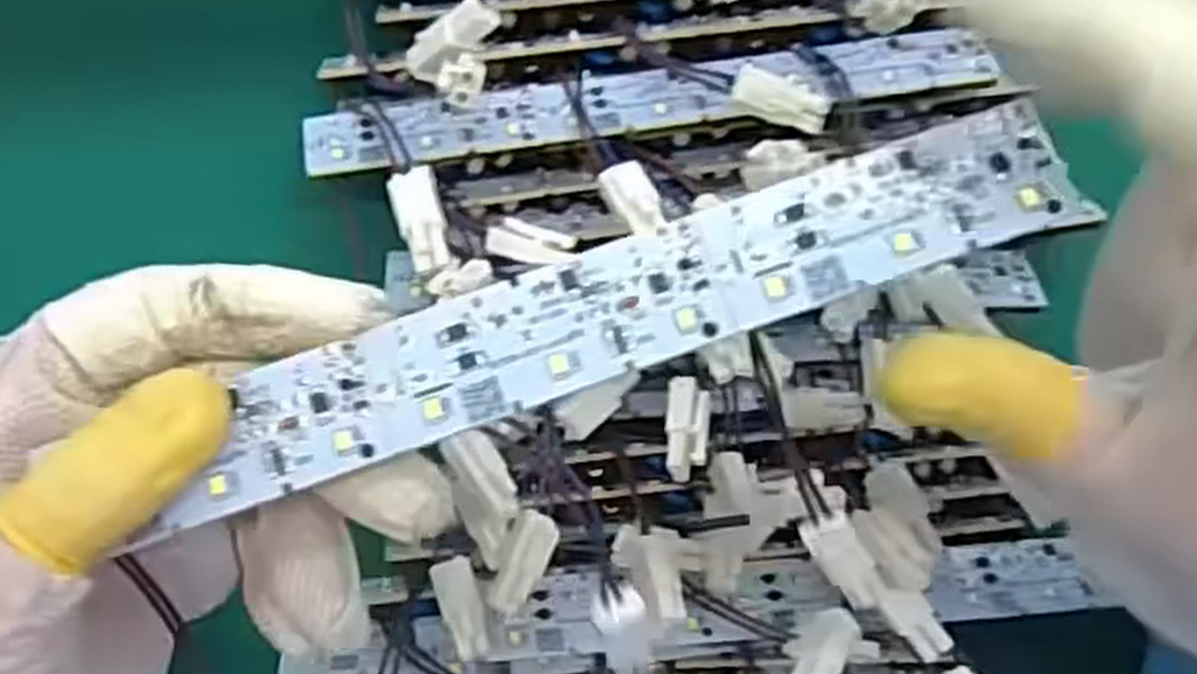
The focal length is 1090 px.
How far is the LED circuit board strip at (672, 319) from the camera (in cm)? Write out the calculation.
Opposite edges: (178, 498), (1074, 183)
Real size ≈ 16.9 cm
Size in the image = √((1074 - 178)² + (498 - 183)²) = 950 px
Depth = focal length × real size / size in the image = 1090 × 16.9 / 950 = 19.4 cm
